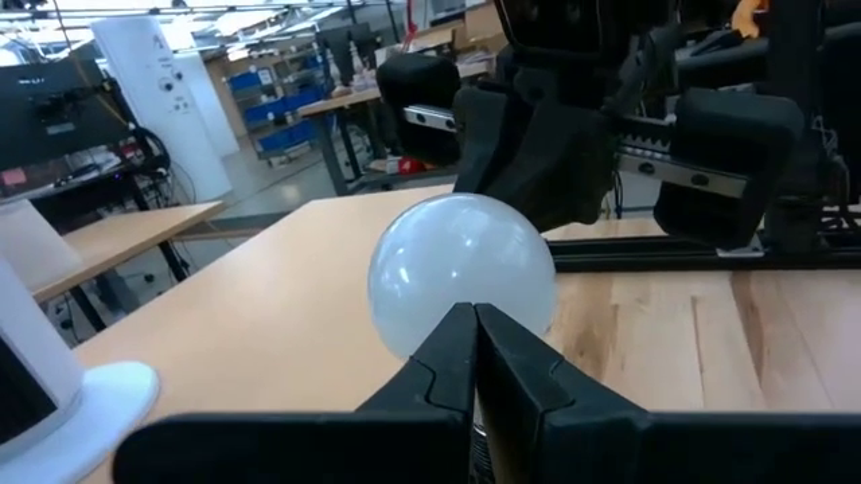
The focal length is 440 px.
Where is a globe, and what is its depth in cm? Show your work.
Pixel: (460, 274)
Edge pixels: (367, 286), (550, 256)
Span in the image = sqrt((550 - 367)^2 + (286 - 256)^2) = 185 px
Actual span ≈ 6.1 cm
Distance from the camera = focal length * actual span / span in the image = 440 * 6.1 / 185 = 14.5 cm
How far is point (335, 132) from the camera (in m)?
3.477
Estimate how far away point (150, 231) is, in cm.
142.4
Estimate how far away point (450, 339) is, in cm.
8.2
